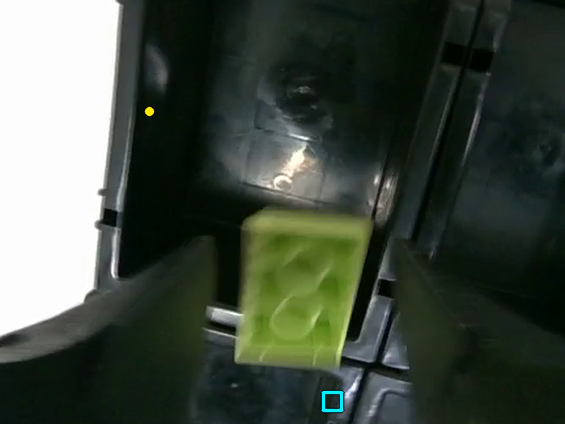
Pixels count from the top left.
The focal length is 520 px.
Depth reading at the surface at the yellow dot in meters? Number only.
0.205
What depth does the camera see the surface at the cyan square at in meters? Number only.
0.216
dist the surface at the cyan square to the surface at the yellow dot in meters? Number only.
0.139
